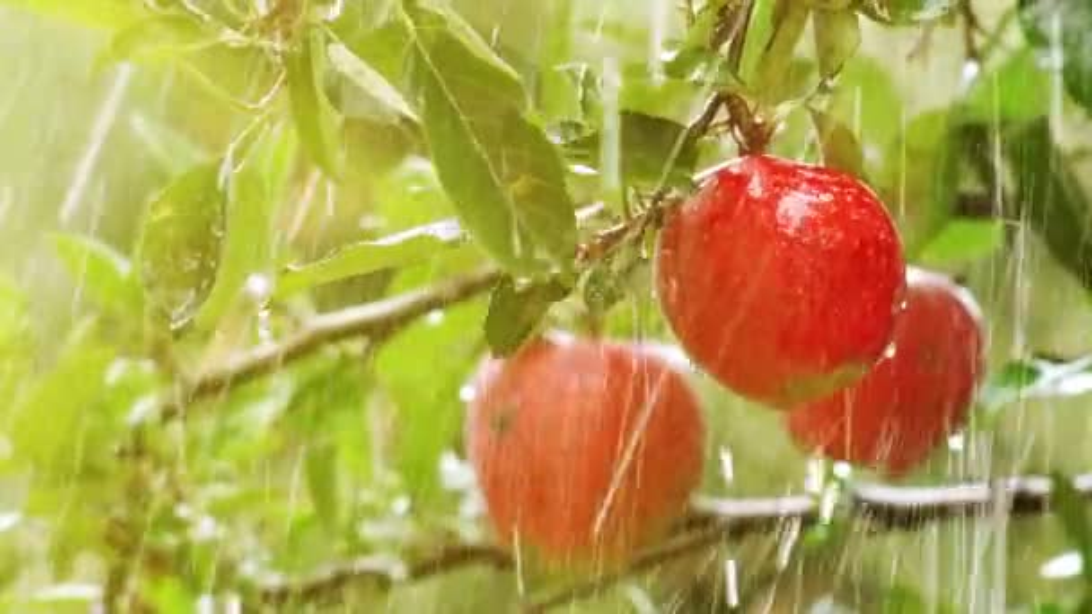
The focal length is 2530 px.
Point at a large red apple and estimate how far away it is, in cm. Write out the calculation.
Pixel: (782, 279)
Opposite edges: (694, 196), (871, 363)
Span in the image = √((871 − 694)² + (363 − 196)²) = 243 px
Real span ≈ 7.2 cm
Distance from the camera = focal length × real span ÷ span in the image = 2530 × 7.2 ÷ 243 = 75.0 cm
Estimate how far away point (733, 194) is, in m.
0.748
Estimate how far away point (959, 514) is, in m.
0.984
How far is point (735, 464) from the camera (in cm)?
106.4
